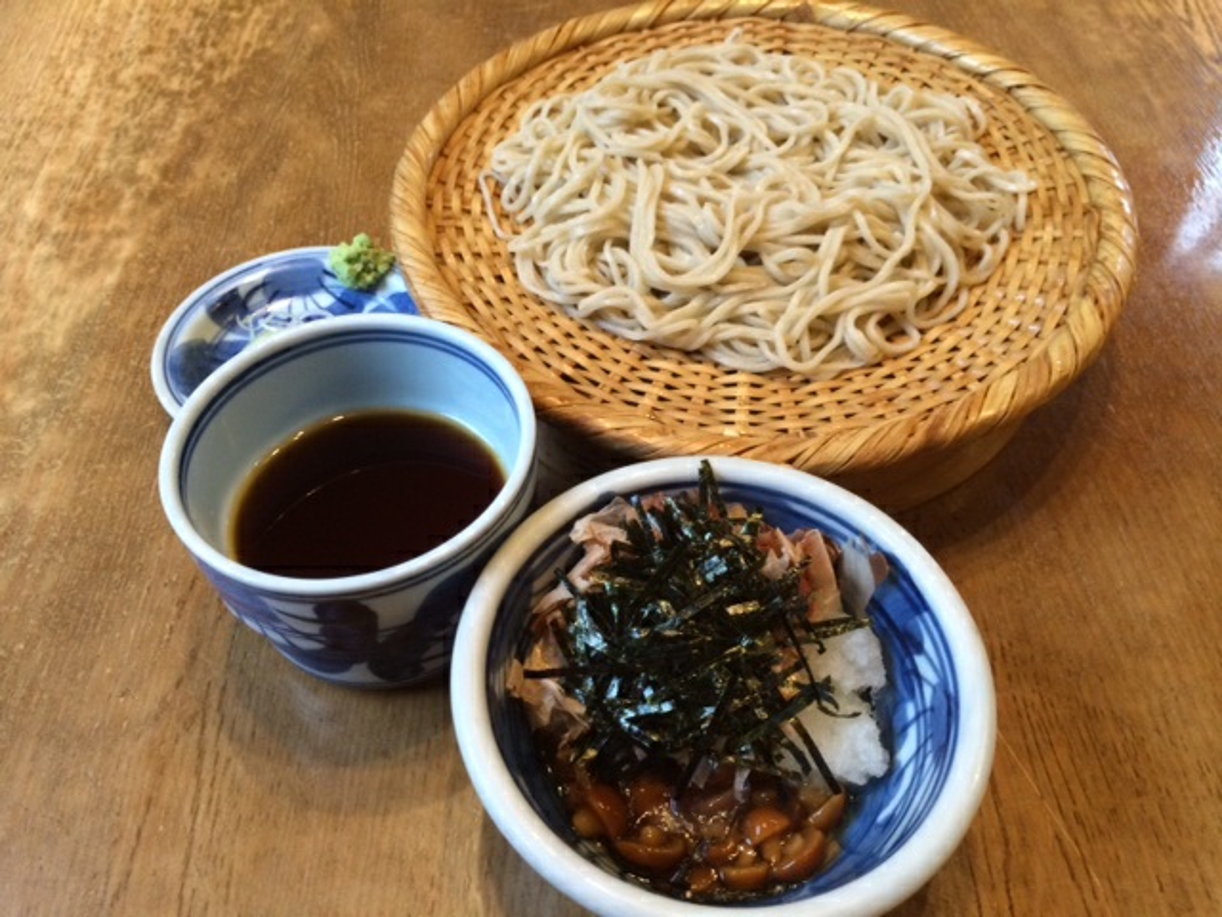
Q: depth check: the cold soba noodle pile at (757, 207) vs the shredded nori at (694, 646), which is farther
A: cold soba noodle pile
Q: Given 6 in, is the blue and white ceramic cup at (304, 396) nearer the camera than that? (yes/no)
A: no
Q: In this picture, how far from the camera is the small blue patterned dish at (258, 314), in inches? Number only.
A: 16.0
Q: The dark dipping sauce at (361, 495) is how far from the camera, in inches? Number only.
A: 12.6
